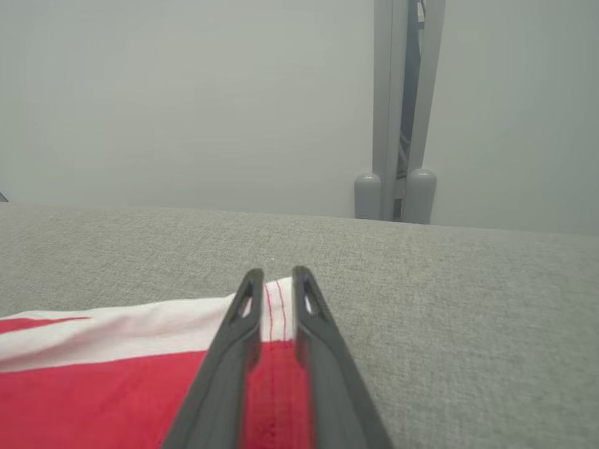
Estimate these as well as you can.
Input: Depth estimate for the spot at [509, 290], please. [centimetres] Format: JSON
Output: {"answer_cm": 13.9}
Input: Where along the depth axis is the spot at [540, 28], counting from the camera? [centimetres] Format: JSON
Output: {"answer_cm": 32.7}
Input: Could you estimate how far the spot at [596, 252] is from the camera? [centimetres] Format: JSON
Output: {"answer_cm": 15.7}
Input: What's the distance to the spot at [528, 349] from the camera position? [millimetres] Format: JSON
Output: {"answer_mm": 115}
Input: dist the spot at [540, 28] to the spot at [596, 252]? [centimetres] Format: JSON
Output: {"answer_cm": 28.5}
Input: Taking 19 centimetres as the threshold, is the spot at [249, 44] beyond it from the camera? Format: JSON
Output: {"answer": true}
